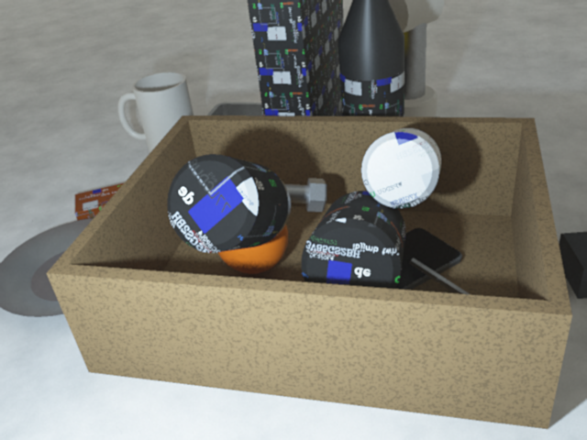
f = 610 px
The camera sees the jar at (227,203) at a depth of 497 millimetres.
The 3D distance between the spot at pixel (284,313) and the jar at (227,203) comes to 102 millimetres.
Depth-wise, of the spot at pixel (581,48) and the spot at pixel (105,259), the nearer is the spot at pixel (105,259).
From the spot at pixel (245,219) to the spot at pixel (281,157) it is 246 millimetres.
